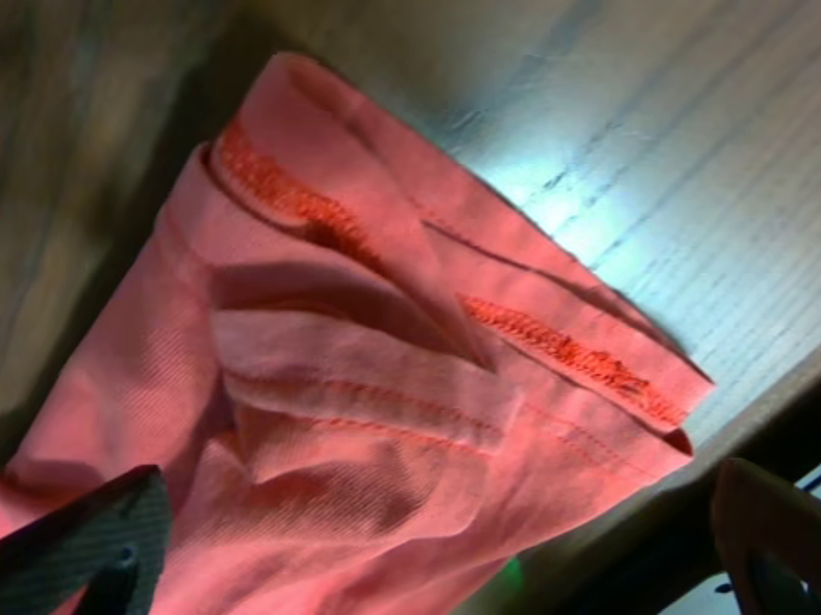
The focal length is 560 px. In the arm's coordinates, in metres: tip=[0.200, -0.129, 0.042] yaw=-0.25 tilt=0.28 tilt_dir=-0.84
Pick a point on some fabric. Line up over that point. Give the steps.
Fabric: at (397, 395)
Spot straight below the gripper: (404, 397)
Error right in the picture ~ -0.002 m
Error up in the picture ~ 0.000 m
Picture right, in the arm's axes = (cos(yaw), sin(yaw)) = (cos(-0.25), sin(-0.25)) = (0.969, -0.247)
Picture up, in the arm's axes = (-sin(yaw), cos(yaw)) = (0.247, 0.969)
Move = error right * picture right + error up * picture up = -0.002 * (0.969, -0.247) + 0.000 * (0.247, 0.969) = (-0.002, 0.000) m
Target = tip + move = (0.200, -0.129) + (-0.002, 0.000) = (0.198, -0.129) m
Distance to move = sqrt((-0.002)**2 + 0.000**2) = 0.002 m
Lined up to begin with (within 0.02 m)? 0.002 < 0.02, so yes
